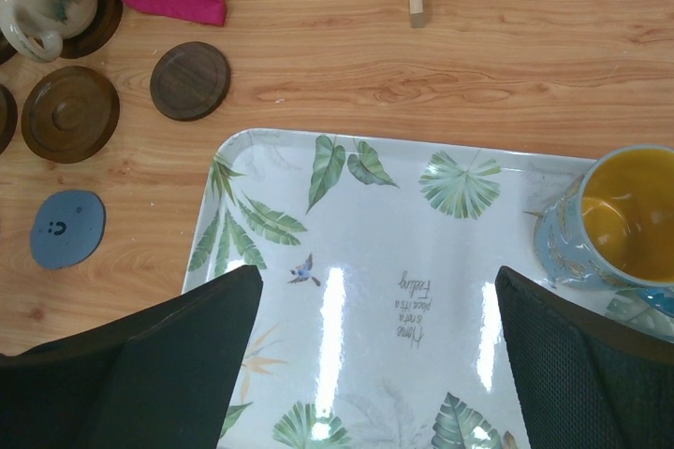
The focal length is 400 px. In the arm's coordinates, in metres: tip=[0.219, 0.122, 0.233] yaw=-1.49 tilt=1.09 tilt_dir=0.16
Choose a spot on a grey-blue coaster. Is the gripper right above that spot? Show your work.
Grey-blue coaster: at (66, 234)
Going straight down, the gripper lands at: (419, 294)
Gap right in the picture ≈ -0.368 m
Gap up in the picture ≈ 0.062 m
Picture right, in the arm's axes = (cos(yaw), sin(yaw)) = (cos(-1.49), sin(-1.49)) = (0.081, -0.997)
Picture up, in the arm's axes = (-sin(yaw), cos(yaw)) = (0.997, 0.081)
Move = gap right × picture right + gap up × picture up = -0.368 × (0.081, -0.997) + 0.062 × (0.997, 0.081) = (0.032, 0.372) m
Target = tip + move = (0.219, 0.122) + (0.032, 0.372) = (0.251, 0.494) m
Length of the move = √(0.032² + 0.372²) = 0.373 m
Lined up (within 0.02 m)? 0.373 ≥ 0.02, so no
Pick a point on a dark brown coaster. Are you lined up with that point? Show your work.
Dark brown coaster: at (190, 79)
Going straight down, the gripper lands at: (419, 294)
Gap right in the picture ≈ -0.240 m
Gap up in the picture ≈ 0.225 m
Picture right, in the arm's axes = (cos(yaw), sin(yaw)) = (cos(-1.49), sin(-1.49)) = (0.081, -0.997)
Picture up, in the arm's axes = (-sin(yaw), cos(yaw)) = (0.997, 0.081)
Move = gap right × picture right + gap up × picture up = -0.240 × (0.081, -0.997) + 0.225 × (0.997, 0.081) = (0.205, 0.258) m
Target = tip + move = (0.219, 0.122) + (0.205, 0.258) = (0.424, 0.380) m
Length of the move = √(0.205² + 0.258²) = 0.330 m
Lined up (within 0.02 m)? 0.330 ≥ 0.02, so no
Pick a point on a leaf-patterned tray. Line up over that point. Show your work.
Leaf-patterned tray: at (377, 224)
Going straight down, the gripper lands at: (419, 294)
Gap right in the picture ≈ -0.038 m
Gap up in the picture ≈ 0.063 m
Picture right, in the arm's axes = (cos(yaw), sin(yaw)) = (cos(-1.49), sin(-1.49)) = (0.081, -0.997)
Picture up, in the arm's axes = (-sin(yaw), cos(yaw)) = (0.997, 0.081)
Move = gap right × picture right + gap up × picture up = -0.038 × (0.081, -0.997) + 0.063 × (0.997, 0.081) = (0.060, 0.043) m
Target = tip + move = (0.219, 0.122) + (0.060, 0.043) = (0.279, 0.165) m
Length of the move = √(0.060² + 0.043²) = 0.074 m
Lined up already (within 0.02 m)? 0.074 ≥ 0.02, so no
